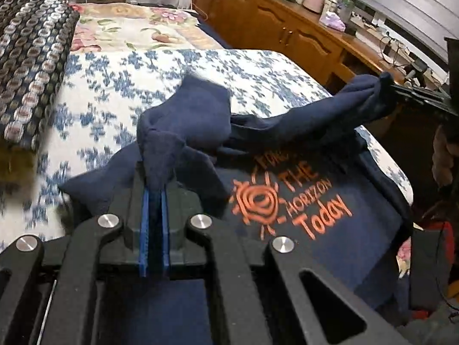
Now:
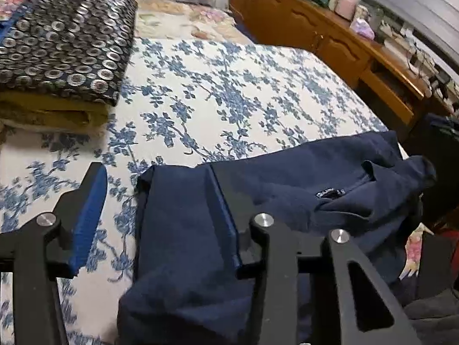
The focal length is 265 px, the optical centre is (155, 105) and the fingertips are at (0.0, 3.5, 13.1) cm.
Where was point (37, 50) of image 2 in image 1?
out of view
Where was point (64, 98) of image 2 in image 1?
out of view
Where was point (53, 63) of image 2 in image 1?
out of view
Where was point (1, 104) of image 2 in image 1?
out of view
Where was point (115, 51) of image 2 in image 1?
[40, 79]
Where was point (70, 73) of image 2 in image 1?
out of view
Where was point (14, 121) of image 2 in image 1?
out of view
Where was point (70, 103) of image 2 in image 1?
out of view
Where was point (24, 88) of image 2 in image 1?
out of view
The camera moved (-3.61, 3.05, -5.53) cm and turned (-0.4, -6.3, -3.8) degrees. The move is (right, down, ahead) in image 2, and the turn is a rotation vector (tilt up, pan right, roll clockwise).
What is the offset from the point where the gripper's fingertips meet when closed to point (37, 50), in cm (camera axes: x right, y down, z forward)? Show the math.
Match in image 1: out of view, so can't triangulate
Depth: about 29.7 cm
Right of the camera: about -14.5 cm
Down from the camera: about -6.7 cm
Offset = (right, down, depth) - fingertips = (-14.5, -6.7, 29.7) - (0.0, 3.5, 13.1) = (-14.5, -10.2, 16.6) cm
Would the fingertips close on that exact spot? no
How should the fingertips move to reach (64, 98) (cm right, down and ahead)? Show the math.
Match in image 1: out of view, so can't triangulate
Depth: about 24.9 cm
Right of the camera: about -8.9 cm
Down from the camera: about -0.7 cm
Offset = (right, down, depth) - fingertips = (-8.9, -0.7, 24.9) - (0.0, 3.5, 13.1) = (-8.9, -4.2, 11.8) cm
Would the fingertips close on that exact spot? no
